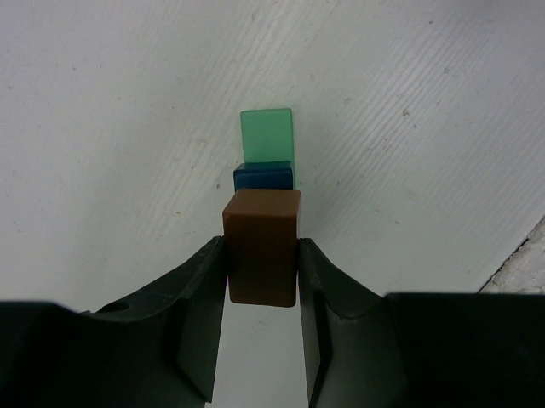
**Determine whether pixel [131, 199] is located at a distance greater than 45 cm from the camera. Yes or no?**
No

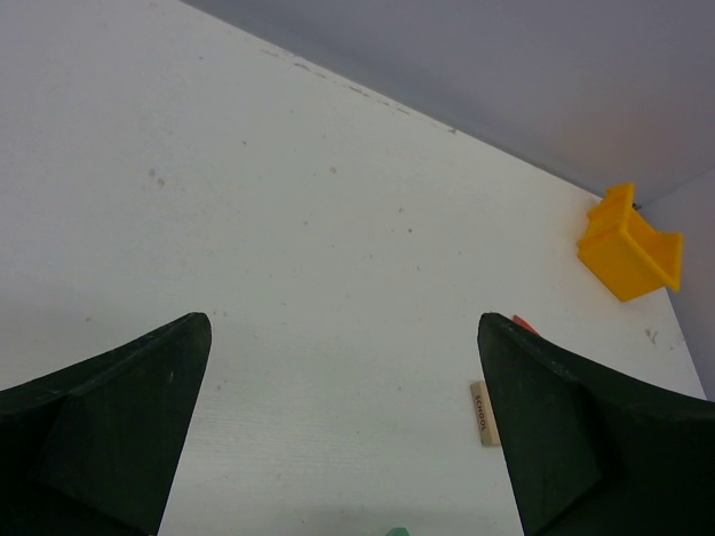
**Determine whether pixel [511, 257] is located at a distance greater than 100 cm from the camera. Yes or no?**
No

